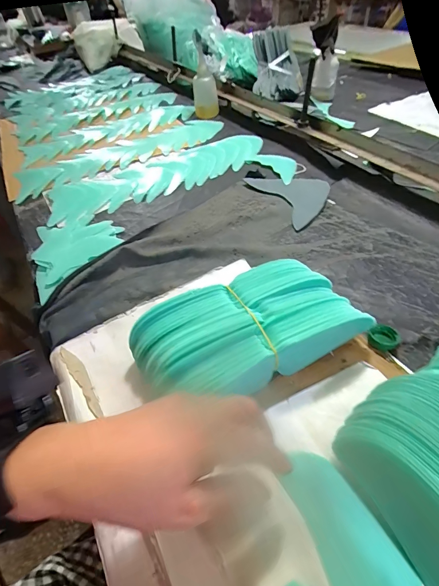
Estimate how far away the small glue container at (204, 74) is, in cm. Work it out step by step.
Endpoints: (196, 29), (206, 119)
Actual size ≈ 24.3 cm
Size in the image = sqrt((206 - 196)^2 + (119 - 29)^2) = 91 px
Focal length ≈ 320 px
Depth = focal length * actual size / size in the image = 320 * 24.3 / 91 = 85.5 cm
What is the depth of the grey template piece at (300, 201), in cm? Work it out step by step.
Endpoints: (245, 183), (329, 184)
Actual size ≈ 15.2 cm
Size in the image = sqrt((329 - 245)^2 + (184 - 183)^2) = 84 px
Depth = focal length * actual size / size in the image = 320 * 15.2 / 84 = 57.9 cm
